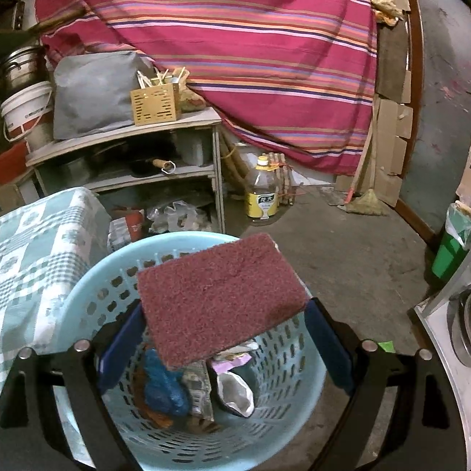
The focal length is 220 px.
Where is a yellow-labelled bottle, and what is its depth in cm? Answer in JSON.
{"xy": [261, 182], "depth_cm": 98.9}
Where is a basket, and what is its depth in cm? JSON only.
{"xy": [156, 103], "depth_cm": 60.0}
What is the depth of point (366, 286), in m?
0.775
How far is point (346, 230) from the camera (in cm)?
105.0
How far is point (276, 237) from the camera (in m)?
1.030
